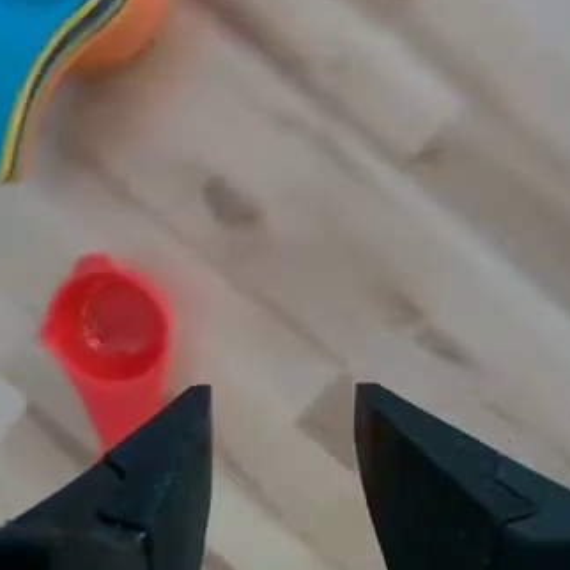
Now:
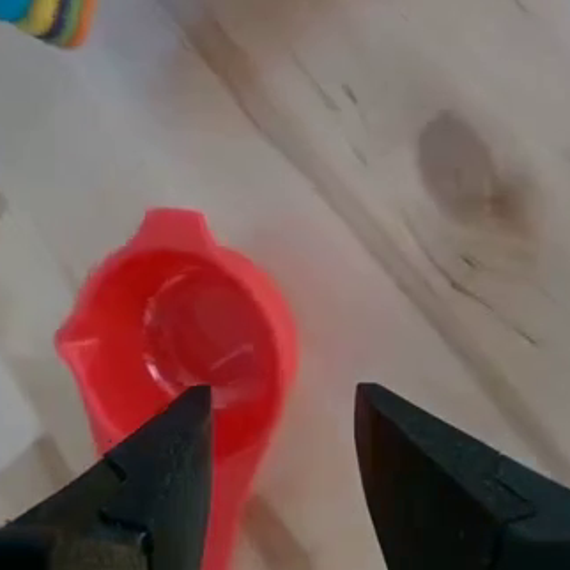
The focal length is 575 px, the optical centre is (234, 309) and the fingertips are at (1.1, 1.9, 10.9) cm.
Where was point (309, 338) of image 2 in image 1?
[176, 307]
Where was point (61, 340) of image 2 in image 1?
[41, 335]
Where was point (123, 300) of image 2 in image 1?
[72, 305]
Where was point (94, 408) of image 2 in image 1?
[71, 369]
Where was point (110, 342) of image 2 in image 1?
[70, 330]
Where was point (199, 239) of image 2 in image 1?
[109, 266]
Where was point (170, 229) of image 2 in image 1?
[93, 263]
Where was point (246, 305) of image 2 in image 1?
[142, 298]
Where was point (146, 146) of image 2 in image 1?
[55, 220]
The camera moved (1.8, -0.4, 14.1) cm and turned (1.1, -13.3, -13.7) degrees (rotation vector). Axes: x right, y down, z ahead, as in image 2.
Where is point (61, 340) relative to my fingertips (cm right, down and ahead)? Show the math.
Same point in image 1: (41, 335)
Lens distortion: small
With the camera's turn undone = (41, 335) rotated by (-1.1, 13.3, 13.7) degrees = (178, 316)
Disparity in x = 178 - 61 = 117 px
Pixels from centre = 178 - 234 = -56 px
Depth = (focal length * move right - pixels from centre * move ahead) / disparity = (575 * 1.8 - (-56) * 14.1) / 117 = (1035 - (-789.6)) / 117 = 1824.6 / 117 = 15.6 cm
Right of the camera = (x - centre x) * depth / focal length = (61 - 234) * 15.6 / 575 = -4.7 cm
Down from the camera = (y - centre y) * depth / focal length = (340 - 309) * 15.6 / 575 = 0.8 cm
Offset = (right, down, depth) - fingertips = (-4.7, 0.8, 15.6) - (1.1, 1.9, 10.9) = (-5.8, -1.1, 4.7) cm
Between the fingers? no
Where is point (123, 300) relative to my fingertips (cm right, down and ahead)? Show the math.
Same point in image 1: (72, 305)
Lens distortion: small
With the camera's turn undone = (72, 305) rotated by (-1.1, 13.3, 13.7) degrees = (212, 295)
Disparity in x = 212 - 123 = 89 px
Pixels from centre = 212 - 234 = -22 px
Depth = (focal length * move right - pixels from centre * move ahead) / disparity = (575 * 1.8 - (-22) * 14.1) / 89 = (1035 - (-310.2)) / 89 = 1345.2 / 89 = 15.1 cm
Right of the camera = (x - centre x) * depth / focal length = (123 - 234) * 15.1 / 575 = -2.9 cm
Down from the camera = (y - centre y) * depth / focal length = (300 - 309) * 15.1 / 575 = -0.2 cm
Offset = (right, down, depth) - fingertips = (-2.9, -0.2, 15.1) - (1.1, 1.9, 10.9) = (-4.0, -2.1, 4.2) cm
Between the fingers? no
